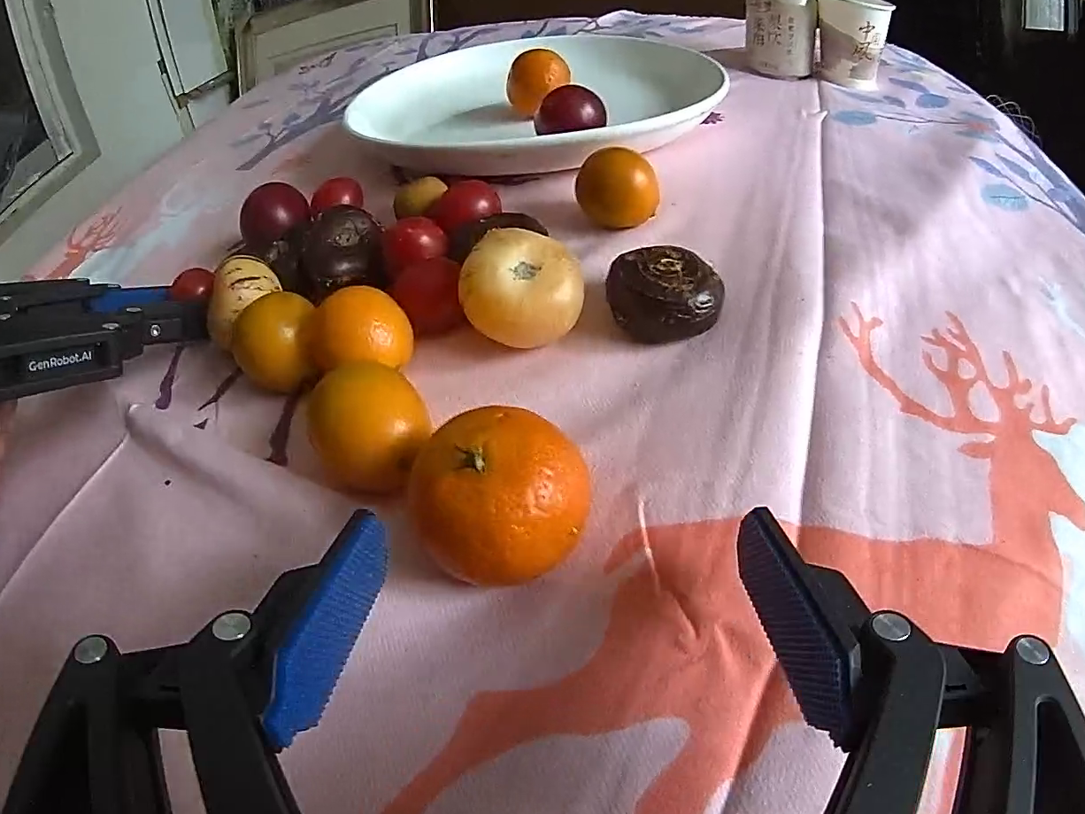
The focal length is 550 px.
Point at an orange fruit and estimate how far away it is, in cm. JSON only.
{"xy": [616, 187], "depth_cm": 22.6}
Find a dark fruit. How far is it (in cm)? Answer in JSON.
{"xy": [664, 292], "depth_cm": 18.0}
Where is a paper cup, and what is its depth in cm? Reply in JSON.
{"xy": [853, 34], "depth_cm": 34.4}
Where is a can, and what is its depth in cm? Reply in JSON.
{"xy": [781, 27], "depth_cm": 36.7}
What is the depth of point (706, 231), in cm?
23.6
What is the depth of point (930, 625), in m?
0.107
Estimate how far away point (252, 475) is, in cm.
16.2
